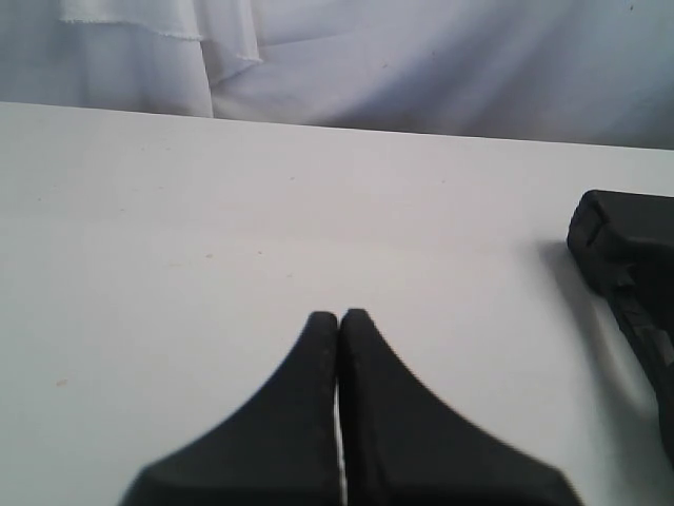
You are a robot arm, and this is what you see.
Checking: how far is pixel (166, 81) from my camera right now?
about 0.829 meters
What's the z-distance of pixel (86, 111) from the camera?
about 0.695 meters
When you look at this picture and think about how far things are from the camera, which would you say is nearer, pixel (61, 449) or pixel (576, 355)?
pixel (61, 449)
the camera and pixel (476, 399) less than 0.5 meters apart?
yes
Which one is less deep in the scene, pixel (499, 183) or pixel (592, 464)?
pixel (592, 464)
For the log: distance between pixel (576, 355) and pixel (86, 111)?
about 0.646 meters
